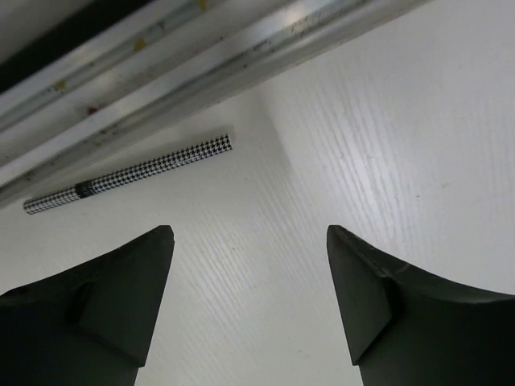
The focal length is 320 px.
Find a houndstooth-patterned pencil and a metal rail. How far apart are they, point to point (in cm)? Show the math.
Houndstooth-patterned pencil: at (132, 173), depth: about 18.6 cm
Metal rail: at (241, 60), depth: about 18.7 cm
Difference across the image: about 9.3 cm
Depth difference = 18.7 - 18.6 = 0.1 cm
Straight-line distance = sqrt(difference across the image^2 + depth difference^2) = sqrt(9.3^2 + 0.1^2) = 9.3 cm
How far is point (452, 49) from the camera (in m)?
0.162
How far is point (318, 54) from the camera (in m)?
0.164
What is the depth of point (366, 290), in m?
0.094
